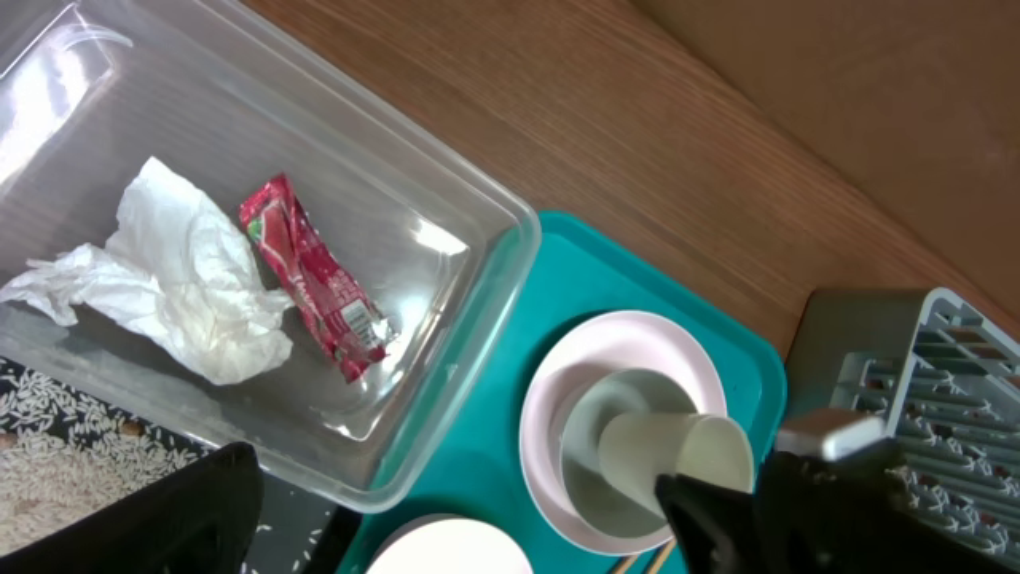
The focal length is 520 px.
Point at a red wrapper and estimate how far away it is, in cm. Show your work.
Position in the image: (345, 321)
Edges: (255, 194), (373, 361)
Span in pixels = sqrt((373 - 255)**2 + (361 - 194)**2) = 204 px
Real span ~ 12.9 cm
Distance = focal length * real span / span in pixels = 520 * 12.9 / 204 = 32.9 cm
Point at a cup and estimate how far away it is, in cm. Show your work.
Position in the image: (663, 444)
Edges: (600, 464), (753, 464)
Span in pixels = 753 - 600 = 153 px
Real span ~ 10.2 cm
Distance = focal length * real span / span in pixels = 520 * 10.2 / 153 = 34.7 cm
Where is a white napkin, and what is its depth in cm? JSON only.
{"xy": [171, 281], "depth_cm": 28.6}
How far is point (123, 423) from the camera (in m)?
0.307
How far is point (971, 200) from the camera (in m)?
0.473
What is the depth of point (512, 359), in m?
0.394
